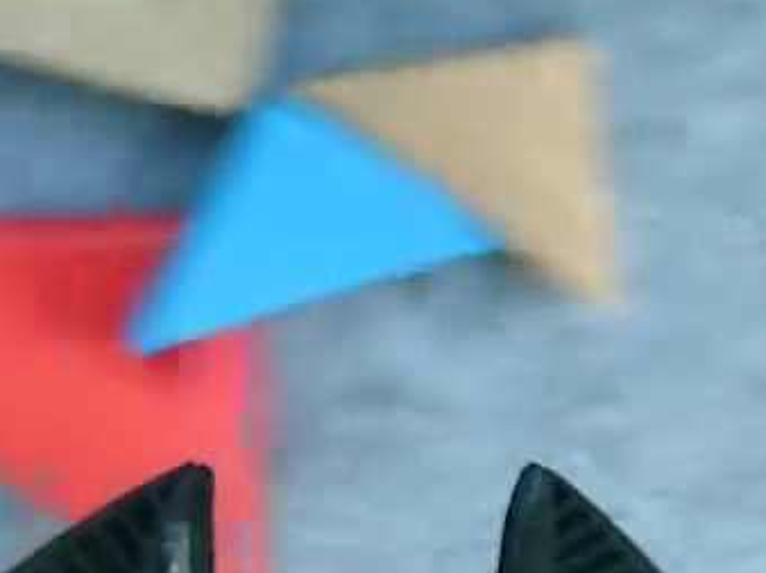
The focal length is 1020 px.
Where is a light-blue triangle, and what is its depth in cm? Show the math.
Location: (309, 214)
Opposite edges: (260, 107), (317, 298)
Size in pixels = sqrt((317 - 260)**2 + (298 - 107)**2) = 199 px
Real size ~ 2.3 cm
Depth = focal length * real size / size in pixels = 1020 * 2.3 / 199 = 11.8 cm
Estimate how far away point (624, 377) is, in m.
0.14
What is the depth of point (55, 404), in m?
0.14
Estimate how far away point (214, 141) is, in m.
0.13
